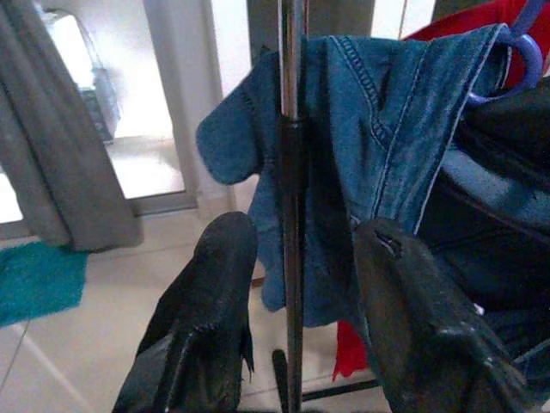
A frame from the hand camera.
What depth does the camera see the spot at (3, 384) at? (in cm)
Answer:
83.5 cm.
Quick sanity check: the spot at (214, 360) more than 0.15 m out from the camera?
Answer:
Nope.
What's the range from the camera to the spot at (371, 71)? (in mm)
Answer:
238 mm.
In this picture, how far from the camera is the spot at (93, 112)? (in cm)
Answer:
104.0 cm.
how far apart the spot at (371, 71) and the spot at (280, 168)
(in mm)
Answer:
123 mm.
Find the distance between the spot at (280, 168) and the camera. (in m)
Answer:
0.328 m.
